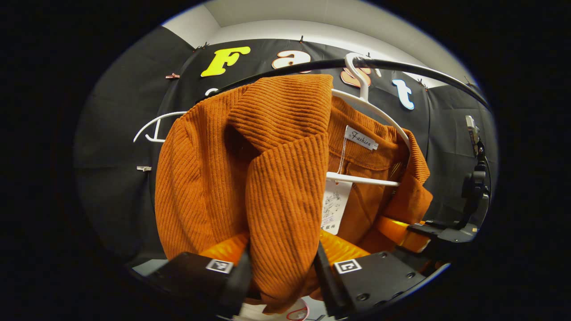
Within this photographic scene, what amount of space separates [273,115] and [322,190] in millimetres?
63

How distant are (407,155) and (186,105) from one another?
1041 millimetres

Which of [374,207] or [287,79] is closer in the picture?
[287,79]

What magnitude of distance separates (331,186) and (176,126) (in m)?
0.168

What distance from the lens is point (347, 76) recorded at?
0.617 m

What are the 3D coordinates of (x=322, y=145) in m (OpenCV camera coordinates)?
(0.023, -0.013, 0.085)

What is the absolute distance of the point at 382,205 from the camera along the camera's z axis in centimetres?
17.0

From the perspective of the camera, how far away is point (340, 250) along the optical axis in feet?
0.251

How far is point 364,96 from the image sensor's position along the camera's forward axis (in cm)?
12.7

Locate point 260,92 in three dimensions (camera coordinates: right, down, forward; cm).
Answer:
(-1.9, -6.2, 9.6)

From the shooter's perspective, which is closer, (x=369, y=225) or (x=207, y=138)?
(x=207, y=138)

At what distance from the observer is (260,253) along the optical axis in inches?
2.94

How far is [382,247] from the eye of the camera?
0.146 metres

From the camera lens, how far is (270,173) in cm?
8.4

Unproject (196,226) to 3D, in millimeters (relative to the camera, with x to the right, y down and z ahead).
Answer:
(-73, 59, 90)

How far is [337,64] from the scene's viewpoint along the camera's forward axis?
0.462ft

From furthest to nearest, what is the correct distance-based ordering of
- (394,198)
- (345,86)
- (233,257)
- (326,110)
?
1. (345,86)
2. (394,198)
3. (326,110)
4. (233,257)

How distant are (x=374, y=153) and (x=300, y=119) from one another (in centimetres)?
12.8

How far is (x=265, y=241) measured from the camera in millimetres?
77

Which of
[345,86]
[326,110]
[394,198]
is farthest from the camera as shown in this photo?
[345,86]

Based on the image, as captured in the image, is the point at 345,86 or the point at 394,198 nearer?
the point at 394,198

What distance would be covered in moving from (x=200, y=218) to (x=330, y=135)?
155mm

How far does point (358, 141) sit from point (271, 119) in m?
0.113
